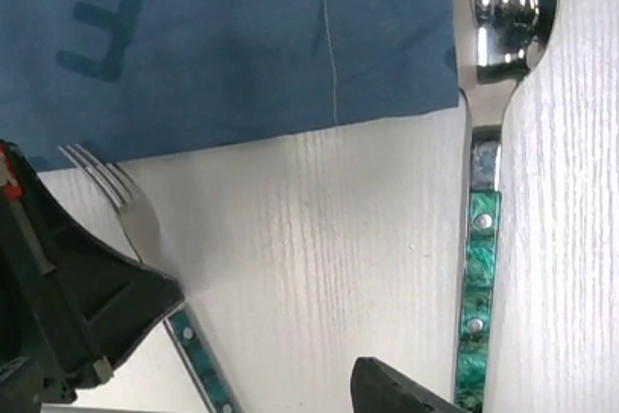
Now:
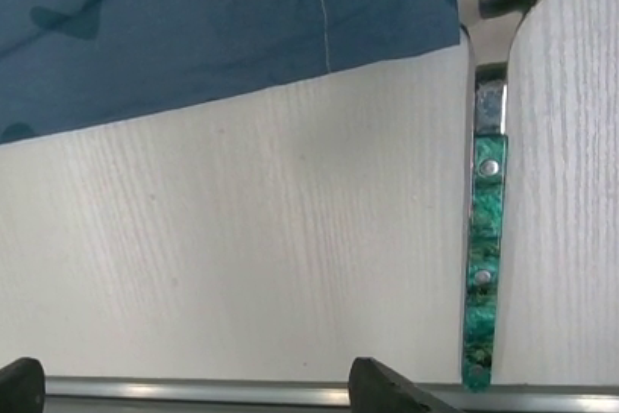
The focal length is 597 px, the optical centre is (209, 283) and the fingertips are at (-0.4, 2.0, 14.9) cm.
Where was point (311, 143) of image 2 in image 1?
[316, 190]
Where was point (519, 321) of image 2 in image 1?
[509, 371]
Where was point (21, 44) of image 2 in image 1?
[47, 83]
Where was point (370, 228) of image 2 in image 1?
[369, 274]
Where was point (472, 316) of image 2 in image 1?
[464, 363]
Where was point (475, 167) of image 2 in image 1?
[470, 220]
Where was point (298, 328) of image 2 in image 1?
[294, 369]
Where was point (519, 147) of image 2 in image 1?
[511, 204]
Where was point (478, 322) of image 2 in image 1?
[470, 369]
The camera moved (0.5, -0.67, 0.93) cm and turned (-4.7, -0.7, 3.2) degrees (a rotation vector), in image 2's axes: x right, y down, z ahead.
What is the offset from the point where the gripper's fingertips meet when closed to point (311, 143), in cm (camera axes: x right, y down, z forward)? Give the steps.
Match in image 1: (316, 190)
Lens distortion: small
Corrected for the turn = (316, 190) rotated by (4.7, 0.7, -3.2) degrees = (319, 133)
Shift in y = 133 - 143 = -10 px
Pixels from centre = 133 - 283 = -150 px
Depth = (focal length · move down - pixels from centre · move ahead) / shift = (597 · (-0.67) - (-150) · 0.93) / (-10) = (-399.99 - (-139.5)) / (-10) = -260.49 / (-10) = 26.0 cm
Right of the camera = (x - centre x) · depth / focal length = (311 - 209) · 26.0 / 597 = 4.4 cm
Down from the camera = (y - centre y) · depth / focal length = (143 - 283) · 26.0 / 597 = -6.1 cm
From the fingertips = (right, down, depth) - fingertips = (4.4, -6.1, 26.0) - (-0.4, 2.0, 14.9) = (4.8, -8.1, 11.1) cm
Would the fingertips close on that exact spot? no
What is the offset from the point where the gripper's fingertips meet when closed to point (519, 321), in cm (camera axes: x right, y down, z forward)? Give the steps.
Match in image 1: (509, 371)
Lens distortion: small
Corrected for the turn = (509, 371) rotated by (4.7, 0.7, -3.2) degrees = (519, 305)
Shift in y = 305 - 321 = -16 px
Pixels from centre = 305 - 283 = 22 px
Depth = (focal length · move down - pixels from centre · move ahead) / shift = (597 · (-0.67) - 22 · 0.93) / (-16) = (-399.99 - 20.46) / (-16) = -420.45 / (-16) = 26.3 cm
Right of the camera ≈ 13.9 cm
Down from the camera ≈ 1.7 cm
From the fingertips = (right, down, depth) - fingertips = (13.9, 1.7, 26.3) - (-0.4, 2.0, 14.9) = (14.3, -0.3, 11.4) cm
Would the fingertips close on that exact spot? no
